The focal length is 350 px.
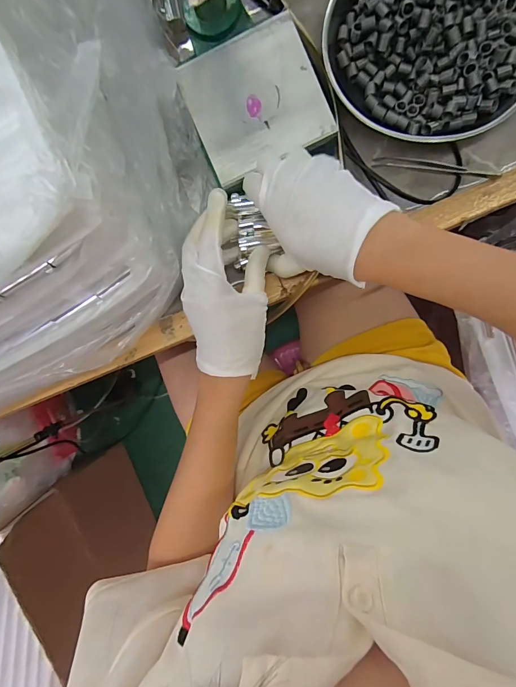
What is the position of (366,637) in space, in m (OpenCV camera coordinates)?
(0.053, 0.144, 0.170)

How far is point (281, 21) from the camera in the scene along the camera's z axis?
321 millimetres

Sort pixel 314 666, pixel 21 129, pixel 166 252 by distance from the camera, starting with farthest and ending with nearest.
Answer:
pixel 166 252 → pixel 21 129 → pixel 314 666

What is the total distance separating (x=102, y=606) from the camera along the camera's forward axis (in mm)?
308

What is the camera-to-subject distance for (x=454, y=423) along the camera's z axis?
0.307 meters

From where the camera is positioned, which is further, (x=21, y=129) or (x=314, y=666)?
(x=21, y=129)

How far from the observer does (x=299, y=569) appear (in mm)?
210

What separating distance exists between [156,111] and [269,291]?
20.4 cm

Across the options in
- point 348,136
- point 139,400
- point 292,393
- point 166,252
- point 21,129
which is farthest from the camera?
point 139,400

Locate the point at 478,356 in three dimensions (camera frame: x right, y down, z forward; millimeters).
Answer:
(343, 20, 536)

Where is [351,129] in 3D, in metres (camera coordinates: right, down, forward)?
(0.098, -0.225, 0.363)

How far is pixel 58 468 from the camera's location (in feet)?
2.673

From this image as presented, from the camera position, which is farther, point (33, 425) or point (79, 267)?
point (33, 425)

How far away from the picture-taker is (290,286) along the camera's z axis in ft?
1.181

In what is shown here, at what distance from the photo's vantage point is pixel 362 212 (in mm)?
264

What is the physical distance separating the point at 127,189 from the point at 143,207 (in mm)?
19

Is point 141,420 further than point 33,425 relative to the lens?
Yes

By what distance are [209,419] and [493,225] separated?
0.591 meters

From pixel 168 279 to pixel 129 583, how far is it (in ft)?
0.922

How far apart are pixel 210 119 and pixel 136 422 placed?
3.144 feet

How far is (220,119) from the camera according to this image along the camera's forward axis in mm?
331

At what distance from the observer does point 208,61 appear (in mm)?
328

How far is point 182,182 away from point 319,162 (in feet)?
0.495
